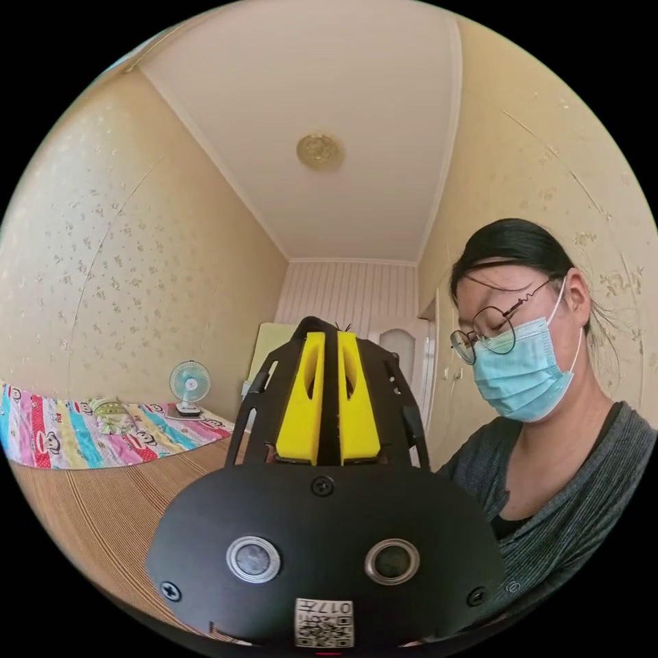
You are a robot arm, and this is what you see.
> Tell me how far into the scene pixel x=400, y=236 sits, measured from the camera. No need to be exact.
2.6 m.
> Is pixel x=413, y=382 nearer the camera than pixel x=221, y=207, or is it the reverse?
Pixel x=221, y=207.
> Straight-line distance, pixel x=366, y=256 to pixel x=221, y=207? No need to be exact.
2.4 m.
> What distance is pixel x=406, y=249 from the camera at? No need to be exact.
2.9 m.
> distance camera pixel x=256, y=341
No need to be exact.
3.0 m.
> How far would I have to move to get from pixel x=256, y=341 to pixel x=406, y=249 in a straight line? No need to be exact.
2.9 m.
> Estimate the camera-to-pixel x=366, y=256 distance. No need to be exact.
3.3 m.
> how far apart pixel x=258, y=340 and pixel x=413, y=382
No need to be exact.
2.5 m.
